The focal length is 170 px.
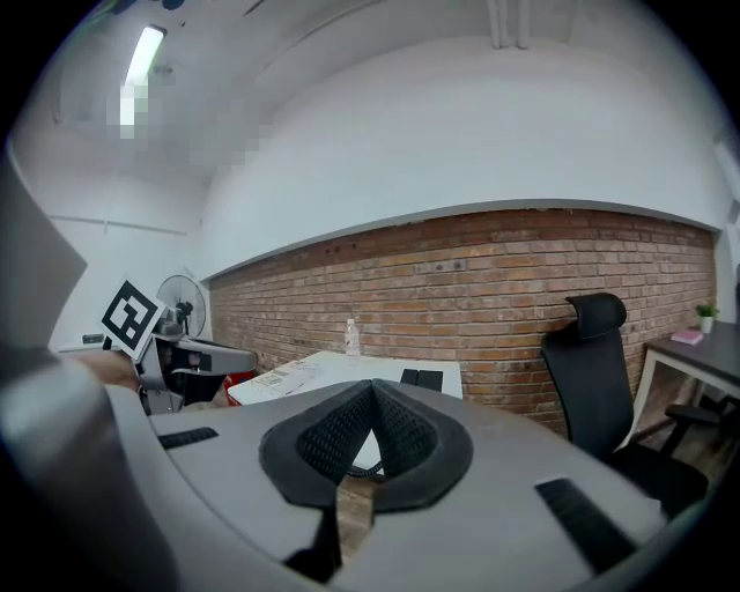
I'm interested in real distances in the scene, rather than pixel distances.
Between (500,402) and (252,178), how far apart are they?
98.32 inches

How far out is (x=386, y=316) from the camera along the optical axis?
0.90m

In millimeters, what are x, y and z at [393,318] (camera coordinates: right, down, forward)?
(115, 120, 884)

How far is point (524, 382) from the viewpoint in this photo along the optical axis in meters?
0.60

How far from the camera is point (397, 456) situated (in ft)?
0.24

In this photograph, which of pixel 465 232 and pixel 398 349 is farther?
pixel 398 349

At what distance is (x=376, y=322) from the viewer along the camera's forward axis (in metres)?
0.92

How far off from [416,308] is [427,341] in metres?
0.17

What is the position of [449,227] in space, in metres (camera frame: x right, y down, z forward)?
(0.372, -0.324, 0.763)

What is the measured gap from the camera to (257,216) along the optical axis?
1218 mm

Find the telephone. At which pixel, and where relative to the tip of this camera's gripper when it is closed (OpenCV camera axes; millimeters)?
(420, 378), offset (148, 187, 359)

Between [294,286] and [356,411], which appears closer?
[356,411]

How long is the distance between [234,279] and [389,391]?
221.8cm

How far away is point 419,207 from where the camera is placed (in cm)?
68.8

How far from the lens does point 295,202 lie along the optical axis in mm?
1011

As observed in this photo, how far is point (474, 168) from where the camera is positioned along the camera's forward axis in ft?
1.90

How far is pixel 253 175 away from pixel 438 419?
2.10m
